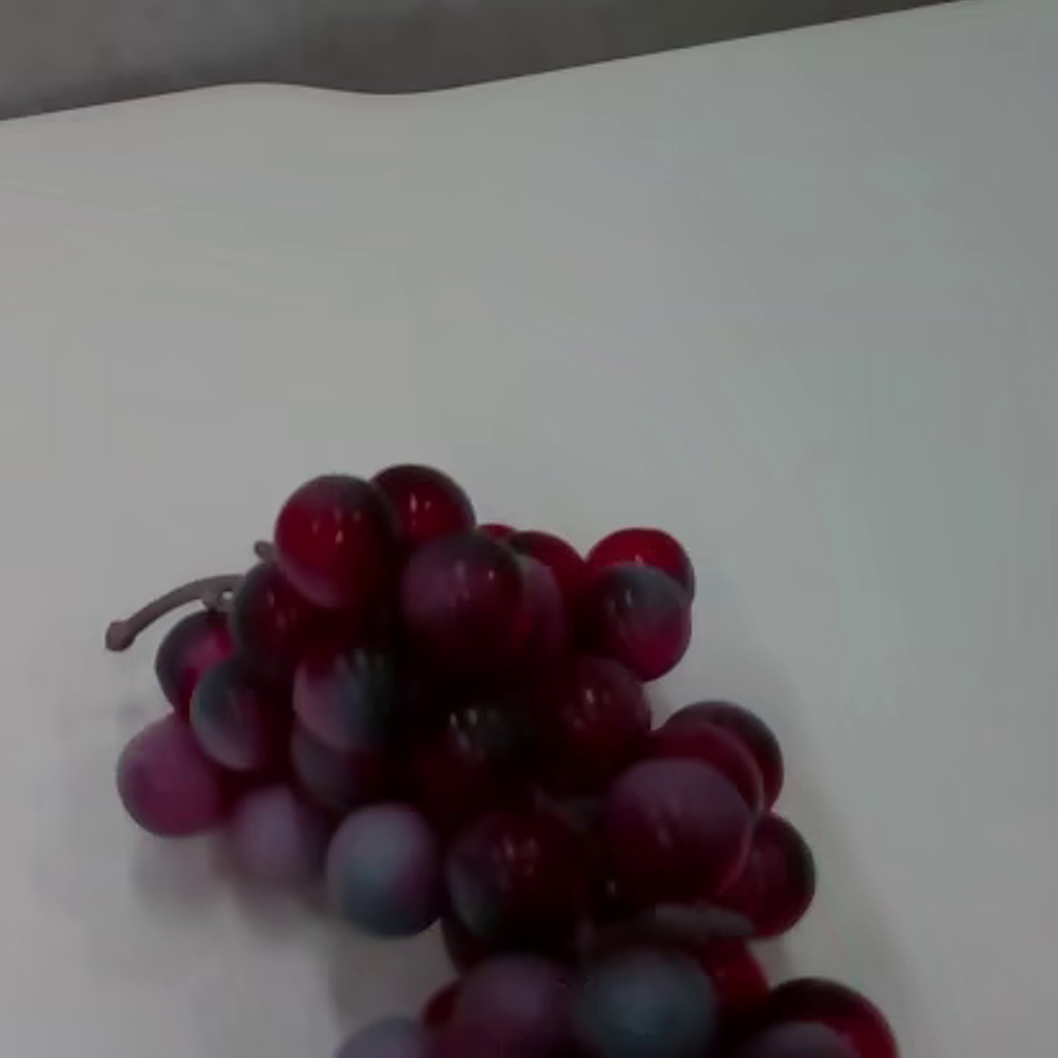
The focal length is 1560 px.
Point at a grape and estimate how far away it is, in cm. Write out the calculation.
Location: (495, 790)
Opposite edges: (119, 760), (782, 760)
Apparent size = 782 − 119 = 663 px
Physical size ≈ 10.6 cm
Depth = focal length × physical size / apparent size = 1560 × 10.6 / 663 = 24.9 cm
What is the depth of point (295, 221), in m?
0.410
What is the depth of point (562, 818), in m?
0.227
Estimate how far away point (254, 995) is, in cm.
25.2
